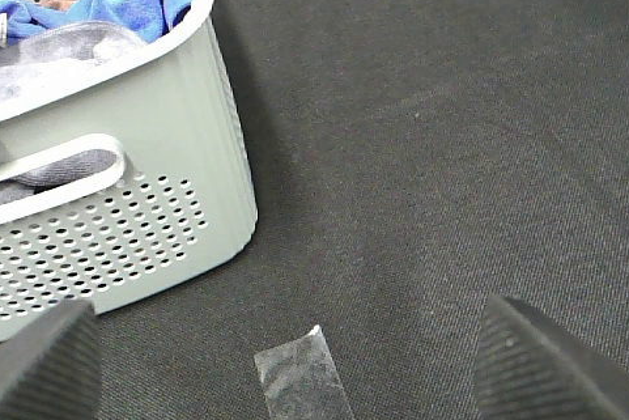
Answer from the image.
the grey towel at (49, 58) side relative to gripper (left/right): left
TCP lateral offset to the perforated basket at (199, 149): left: 4.6 cm
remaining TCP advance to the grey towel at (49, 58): 40.5 cm
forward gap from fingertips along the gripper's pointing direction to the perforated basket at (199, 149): 24.0 cm
